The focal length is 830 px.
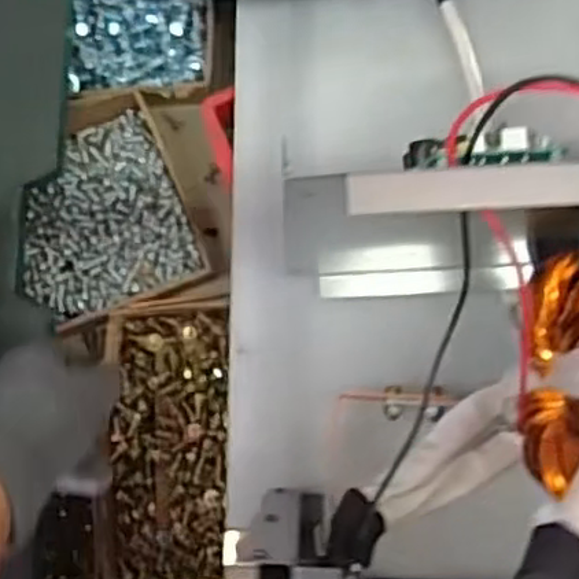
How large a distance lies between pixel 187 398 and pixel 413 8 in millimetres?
296

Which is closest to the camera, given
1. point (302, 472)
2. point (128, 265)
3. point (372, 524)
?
point (372, 524)

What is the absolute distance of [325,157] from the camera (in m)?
0.537

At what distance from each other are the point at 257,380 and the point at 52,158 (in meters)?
0.197

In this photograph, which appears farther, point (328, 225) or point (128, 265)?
point (128, 265)

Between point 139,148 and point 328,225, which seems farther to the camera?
point 139,148

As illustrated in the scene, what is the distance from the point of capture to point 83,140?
597mm

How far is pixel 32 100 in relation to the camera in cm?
53.5

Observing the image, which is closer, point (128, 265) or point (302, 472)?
point (302, 472)

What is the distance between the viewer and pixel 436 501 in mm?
412

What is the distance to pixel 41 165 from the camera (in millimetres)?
529

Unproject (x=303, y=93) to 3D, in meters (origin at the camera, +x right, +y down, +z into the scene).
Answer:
(0.009, -0.127, 0.541)

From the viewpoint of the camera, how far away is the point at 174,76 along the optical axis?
0.575 m

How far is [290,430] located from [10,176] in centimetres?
24.3

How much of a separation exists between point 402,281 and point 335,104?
0.125 metres

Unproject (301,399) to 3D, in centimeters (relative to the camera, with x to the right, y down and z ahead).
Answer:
(0.6, 6.8, 51.9)

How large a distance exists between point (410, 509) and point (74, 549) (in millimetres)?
274

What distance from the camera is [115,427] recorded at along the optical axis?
565mm

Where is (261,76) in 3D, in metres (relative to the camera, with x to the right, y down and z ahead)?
(-0.019, -0.140, 0.544)

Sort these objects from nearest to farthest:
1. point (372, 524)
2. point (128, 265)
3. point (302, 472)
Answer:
point (372, 524)
point (302, 472)
point (128, 265)

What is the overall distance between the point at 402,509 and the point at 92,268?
0.979 feet

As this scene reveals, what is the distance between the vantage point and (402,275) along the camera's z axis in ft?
1.660

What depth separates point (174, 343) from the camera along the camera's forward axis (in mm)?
574
